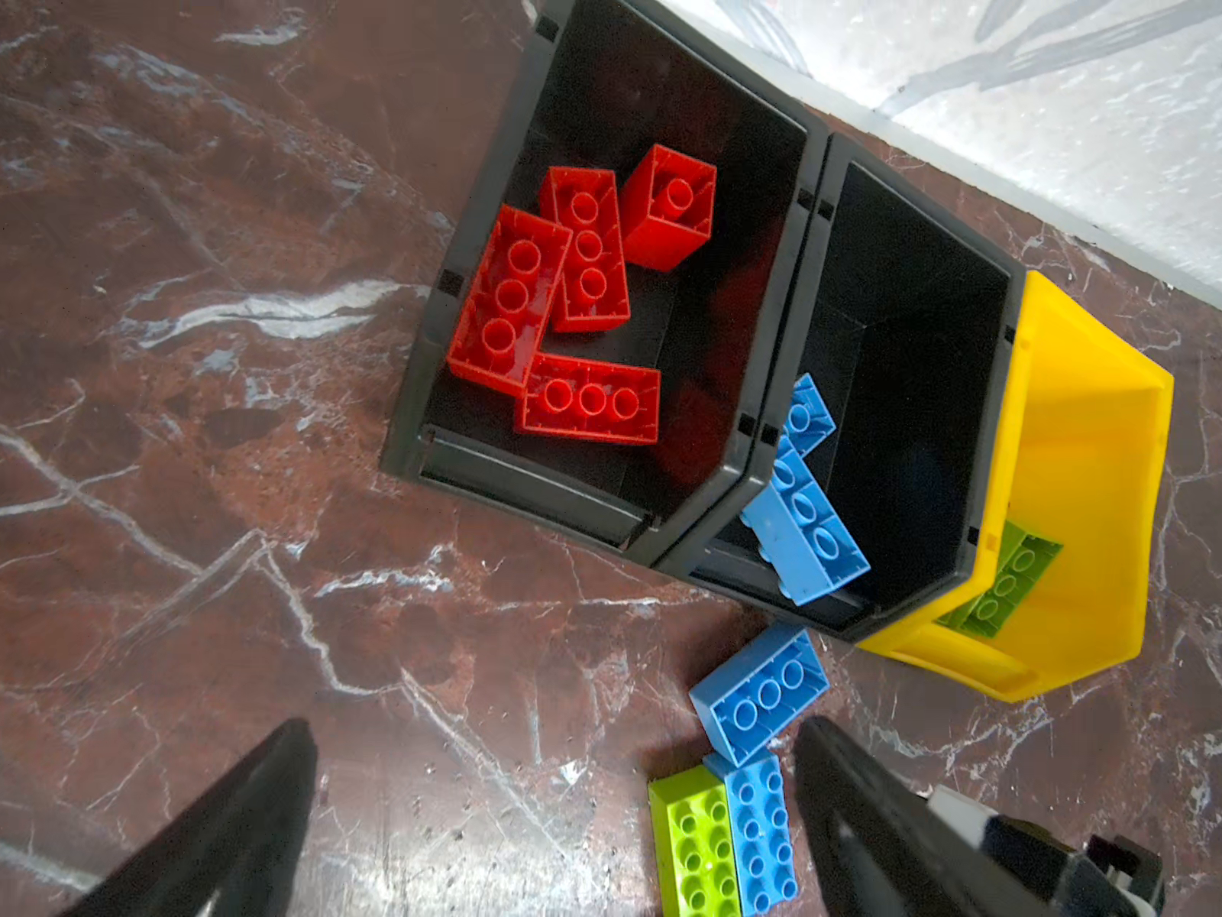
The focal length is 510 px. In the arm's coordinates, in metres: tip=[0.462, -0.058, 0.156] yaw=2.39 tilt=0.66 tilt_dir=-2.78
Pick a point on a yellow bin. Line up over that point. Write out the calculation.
Yellow bin: at (1094, 445)
Going straight down, the gripper lands at: (453, 614)
Gap right in the image ≈ 0.330 m
Gap up in the image ≈ 0.073 m
Image right, in the arm's axes = (cos(yaw), sin(yaw)) = (cos(2.39), sin(2.39)) = (-0.731, 0.683)
Image up, in the arm's axes = (-sin(yaw), cos(yaw)) = (-0.683, -0.731)
Move = gap right × image right + gap up × image up = 0.330 × (-0.731, 0.683) + 0.073 × (-0.683, -0.731) = (-0.291, 0.172) m
New position = tip + move = (0.462, -0.058) + (-0.291, 0.172) = (0.171, 0.114) m
Length of the move = √((-0.291)² + 0.172²) = 0.338 m
Lined up already (within 0.02 m)? 0.338 ≥ 0.02, so no
